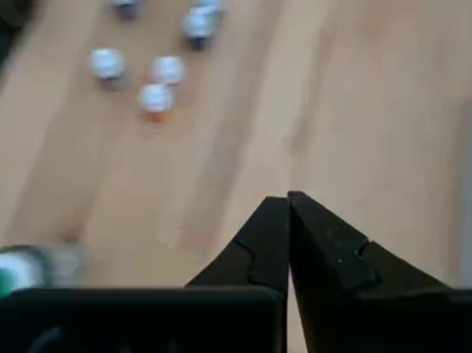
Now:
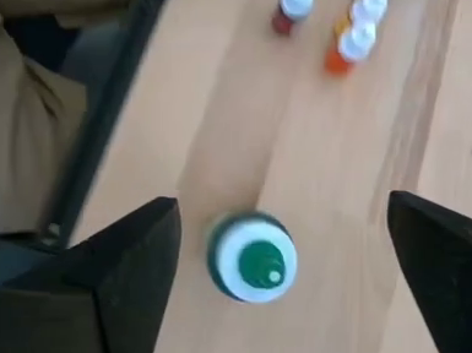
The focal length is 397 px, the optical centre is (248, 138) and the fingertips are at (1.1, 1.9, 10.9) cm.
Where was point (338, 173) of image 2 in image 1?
[153, 209]
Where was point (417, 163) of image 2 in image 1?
[223, 198]
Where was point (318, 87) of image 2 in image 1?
[142, 131]
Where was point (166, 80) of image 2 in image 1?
[3, 136]
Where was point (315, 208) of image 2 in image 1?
[130, 241]
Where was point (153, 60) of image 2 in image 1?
out of view
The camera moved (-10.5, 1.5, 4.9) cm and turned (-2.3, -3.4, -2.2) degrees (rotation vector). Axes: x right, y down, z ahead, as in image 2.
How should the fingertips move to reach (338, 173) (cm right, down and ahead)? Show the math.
Same point in image 1: (153, 209)
Lens distortion: small
With the camera's turn undone = (153, 209) rotated by (2.3, 3.4, 2.2) degrees = (176, 189)
Shift in x = 176 − 338 = -162 px
Pixels from centre = 176 − 248 = -72 px
Depth = (focal length × move right − pixels from centre × move ahead) ÷ shift = (397 × (-10.5) − (-72) × 4.9) ÷ (-162) = (-4168.5 − (-352.8)) ÷ (-162) = -3815.7 ÷ (-162) = 23.6 cm
Right of the camera = (x − centre x) × depth ÷ focal length = (338 − 248) × 23.6 ÷ 397 = 5.4 cm
Down from the camera = (y − centre y) × depth ÷ focal length = (173 − 138) × 23.6 ÷ 397 = 2.1 cm
From the fingertips = (right, down, depth) − fingertips = (5.4, 2.1, 23.6) − (1.1, 1.9, 10.9) = (4.3, 0.2, 12.7) cm
Between the fingers? no
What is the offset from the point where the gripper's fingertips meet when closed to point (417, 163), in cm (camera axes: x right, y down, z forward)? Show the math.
Same point in image 1: (223, 198)
Lens distortion: small
With the camera's turn undone = (223, 198) rotated by (2.3, 3.4, 2.2) degrees = (245, 181)
Shift in x = 245 − 417 = -172 px
Pixels from centre = 245 − 248 = -3 px
Depth = (focal length × move right − pixels from centre × move ahead) ÷ shift = (397 × (-10.5) − (-3) × 4.9) ÷ (-172) = (-4168.5 − (-14.7)) ÷ (-172) = -4153.8 ÷ (-172) = 24.2 cm
Right of the camera = (x − centre x) × depth ÷ focal length = (417 − 248) × 24.2 ÷ 397 = 10.3 cm
Down from the camera = (y − centre y) × depth ÷ focal length = (163 − 138) × 24.2 ÷ 397 = 1.5 cm
From the fingertips = (right, down, depth) − fingertips = (10.3, 1.5, 24.2) − (1.1, 1.9, 10.9) = (9.2, -0.4, 13.3) cm
Between the fingers? no
